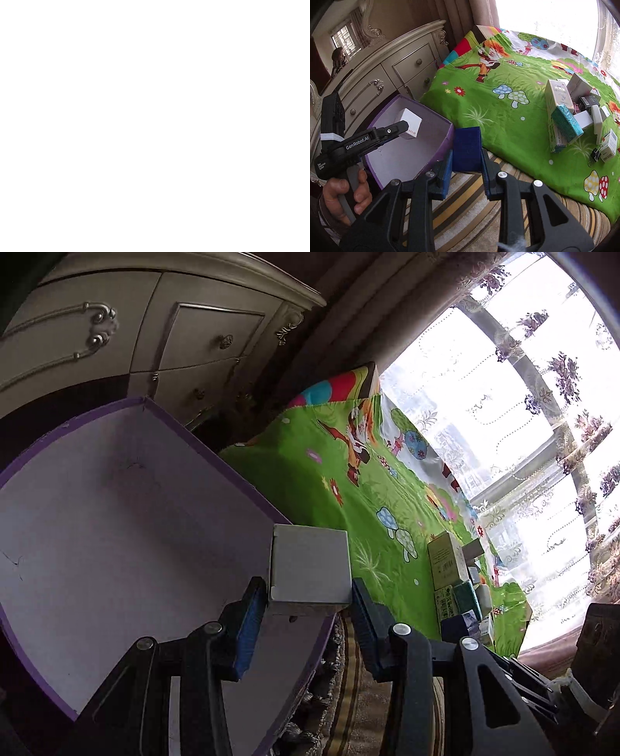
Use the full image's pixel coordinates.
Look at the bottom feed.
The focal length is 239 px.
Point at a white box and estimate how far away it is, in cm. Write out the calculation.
Position in the image: (308, 567)
Edge pixels: (270, 562), (350, 567)
Size in the image = sqrt((350 - 270)^2 + (567 - 562)^2) = 80 px
True size: about 3.9 cm
Depth = focal length * true size / size in the image = 239 * 3.9 / 80 = 11.7 cm
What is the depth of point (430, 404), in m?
0.626
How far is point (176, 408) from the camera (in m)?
0.347
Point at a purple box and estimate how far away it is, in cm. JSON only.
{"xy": [115, 523], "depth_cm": 22.0}
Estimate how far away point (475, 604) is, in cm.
27.6
